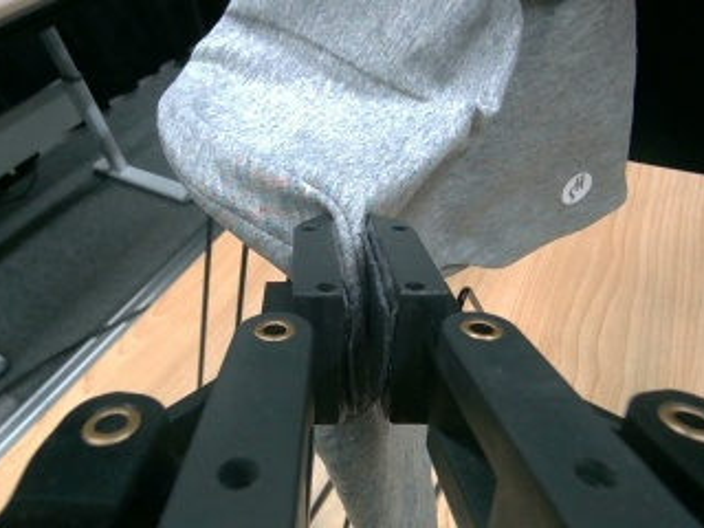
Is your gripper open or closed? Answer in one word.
Closed
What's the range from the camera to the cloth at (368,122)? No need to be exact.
146 millimeters
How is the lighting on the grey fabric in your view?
The upper left part of the fabric is brightly lit, while the part on the right is in shade.
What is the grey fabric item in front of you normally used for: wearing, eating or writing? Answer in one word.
Wearing
